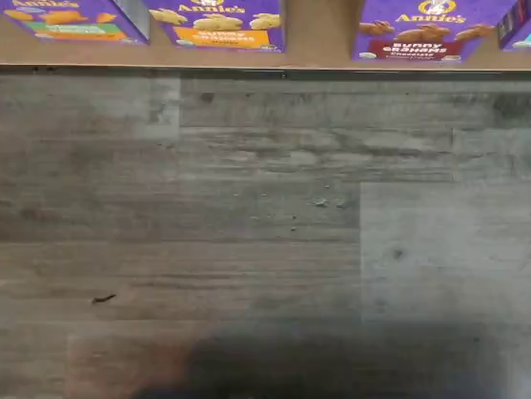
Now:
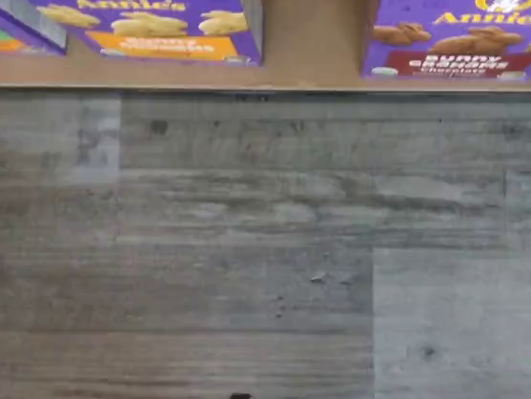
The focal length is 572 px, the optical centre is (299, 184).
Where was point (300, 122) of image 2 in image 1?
[308, 94]
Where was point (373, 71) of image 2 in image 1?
[360, 55]
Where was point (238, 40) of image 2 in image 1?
[272, 33]
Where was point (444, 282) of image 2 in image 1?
[410, 205]
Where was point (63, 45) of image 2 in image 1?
[147, 37]
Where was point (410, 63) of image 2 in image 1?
[384, 49]
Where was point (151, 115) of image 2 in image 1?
[201, 89]
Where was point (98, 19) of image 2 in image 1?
[186, 18]
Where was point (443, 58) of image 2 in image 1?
[404, 45]
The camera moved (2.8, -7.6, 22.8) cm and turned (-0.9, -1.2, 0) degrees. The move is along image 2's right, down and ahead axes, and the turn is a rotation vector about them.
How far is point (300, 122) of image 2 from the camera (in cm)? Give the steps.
Match in image 1: (308, 94)
Lens distortion: small
Without the rotation = (308, 94) rotated by (0.9, 1.2, 0) degrees = (320, 85)
Parallax in y = 85 - 122 = -37 px
Pixels from centre = 85 - 184 = -99 px
Depth = (focal length * move down - pixels from centre * move ahead) / parallax = (572 * (-7.6) - (-99) * 22.8) / (-37) = (-4347.2 - (-2257.2)) / (-37) = -2090 / (-37) = 56.5 cm
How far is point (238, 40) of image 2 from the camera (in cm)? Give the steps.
Match in image 1: (272, 33)
Lens distortion: small
Without the rotation = (272, 33) rotated by (0.9, 1.2, 0) degrees = (284, 23)
Parallax in x = 284 - 238 = 46 px
Pixels from centre = 284 - 299 = -15 px
Depth = (focal length * move right - pixels from centre * move ahead) / parallax = (572 * 2.8 - (-15) * 22.8) / 46 = (1601.6 - (-342)) / 46 = 1943.6 / 46 = 42.3 cm
